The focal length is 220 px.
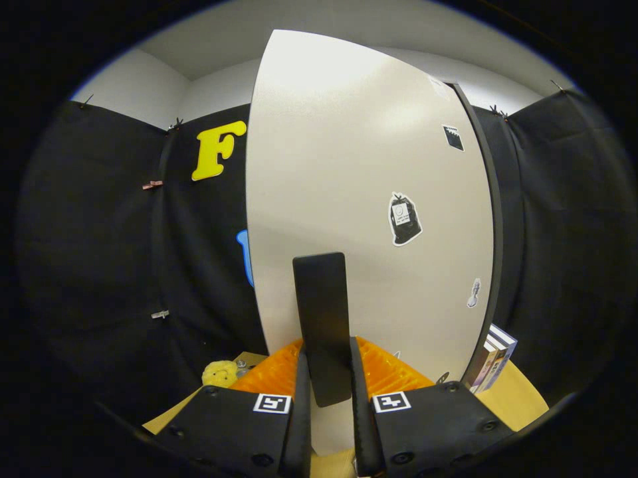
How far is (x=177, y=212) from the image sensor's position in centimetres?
75.2

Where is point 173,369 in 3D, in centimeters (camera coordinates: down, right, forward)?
(66.7, -68.8, 64.2)

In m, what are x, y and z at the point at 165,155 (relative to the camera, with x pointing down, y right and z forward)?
(-0.454, -0.722, 0.751)

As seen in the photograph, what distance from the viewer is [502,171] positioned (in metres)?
0.67

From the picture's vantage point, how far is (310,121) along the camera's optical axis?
0.480ft

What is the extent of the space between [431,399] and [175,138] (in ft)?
3.94

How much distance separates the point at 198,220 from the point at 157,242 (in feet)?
0.74

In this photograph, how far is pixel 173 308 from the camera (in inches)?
28.55

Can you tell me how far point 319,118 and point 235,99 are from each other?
0.99m

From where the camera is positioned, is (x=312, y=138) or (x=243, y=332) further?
(x=243, y=332)

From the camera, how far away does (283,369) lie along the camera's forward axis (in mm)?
97

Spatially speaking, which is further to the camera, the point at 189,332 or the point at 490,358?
the point at 189,332

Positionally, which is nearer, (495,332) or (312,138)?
(312,138)

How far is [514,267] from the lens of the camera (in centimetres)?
67.4

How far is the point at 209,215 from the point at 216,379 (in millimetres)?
652

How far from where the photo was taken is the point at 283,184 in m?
0.14

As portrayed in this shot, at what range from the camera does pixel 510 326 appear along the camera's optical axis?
2.194ft
